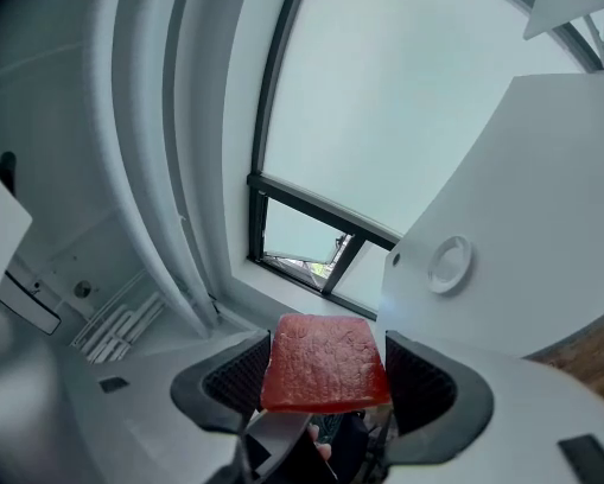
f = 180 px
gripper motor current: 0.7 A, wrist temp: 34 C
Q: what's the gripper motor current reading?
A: The gripper motor current is 0.7 A.
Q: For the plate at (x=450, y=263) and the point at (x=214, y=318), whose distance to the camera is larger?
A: The point at (x=214, y=318).
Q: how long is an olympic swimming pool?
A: An Olympic swimming pool is 50 metres long.
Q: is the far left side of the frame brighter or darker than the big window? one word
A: Darker
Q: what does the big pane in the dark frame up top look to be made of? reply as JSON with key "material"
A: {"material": "glass"}
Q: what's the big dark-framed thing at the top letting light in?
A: It's a window.
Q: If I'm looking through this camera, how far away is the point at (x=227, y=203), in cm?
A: 113.8 centimetres.
